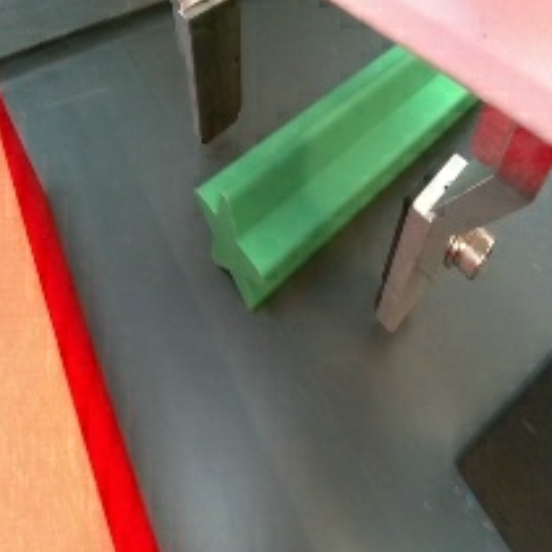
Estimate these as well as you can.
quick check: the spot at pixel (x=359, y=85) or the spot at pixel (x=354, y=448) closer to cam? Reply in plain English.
Closer: the spot at pixel (x=354, y=448)
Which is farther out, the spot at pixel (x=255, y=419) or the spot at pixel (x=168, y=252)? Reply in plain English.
The spot at pixel (x=168, y=252) is deeper.
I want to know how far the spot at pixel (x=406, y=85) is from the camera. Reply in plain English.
About 154 mm.
